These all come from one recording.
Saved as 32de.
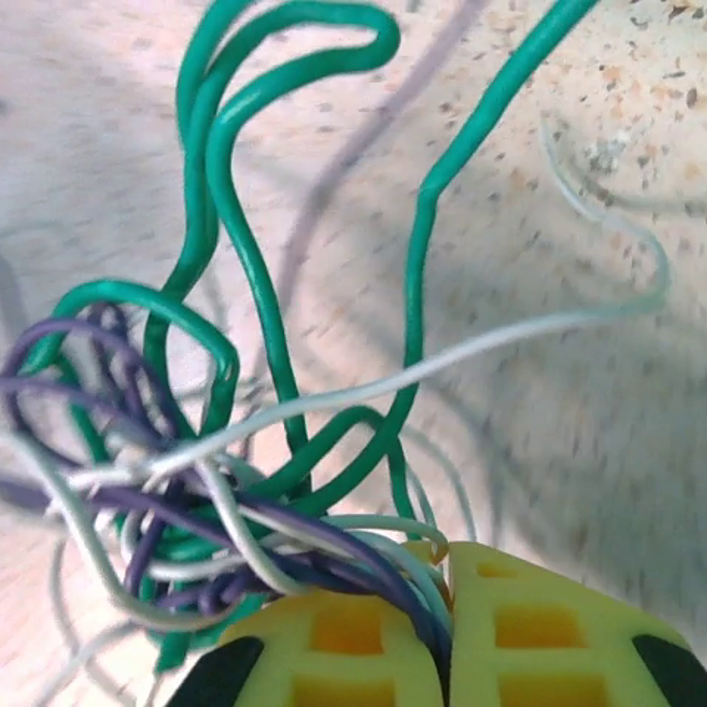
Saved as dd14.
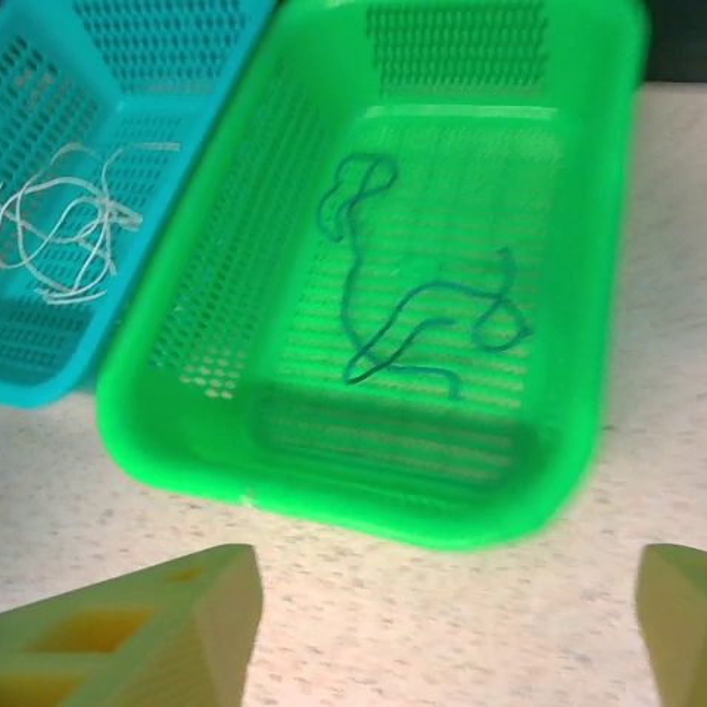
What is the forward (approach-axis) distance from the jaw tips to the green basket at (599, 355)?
17.1 centimetres from the fingertips.
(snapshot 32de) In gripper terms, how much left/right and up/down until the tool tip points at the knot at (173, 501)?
3.5 centimetres left and 2.5 centimetres up in the tool frame.
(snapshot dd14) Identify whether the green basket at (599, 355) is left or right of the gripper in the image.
Easy: right.
